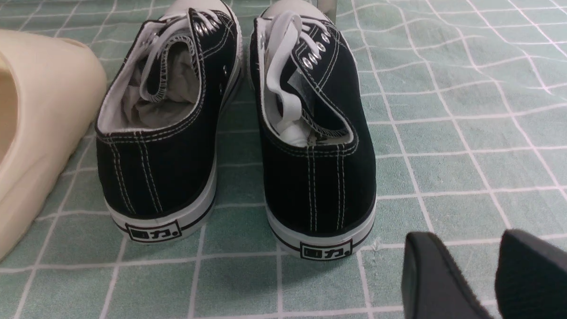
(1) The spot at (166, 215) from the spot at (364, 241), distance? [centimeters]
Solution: 12 centimeters
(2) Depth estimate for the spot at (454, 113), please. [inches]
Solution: 13 inches
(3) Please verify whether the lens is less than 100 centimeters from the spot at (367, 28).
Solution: yes
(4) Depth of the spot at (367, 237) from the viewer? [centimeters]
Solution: 27 centimeters
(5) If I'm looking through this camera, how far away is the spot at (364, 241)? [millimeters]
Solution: 266 millimeters
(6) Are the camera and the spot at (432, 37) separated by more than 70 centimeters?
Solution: no
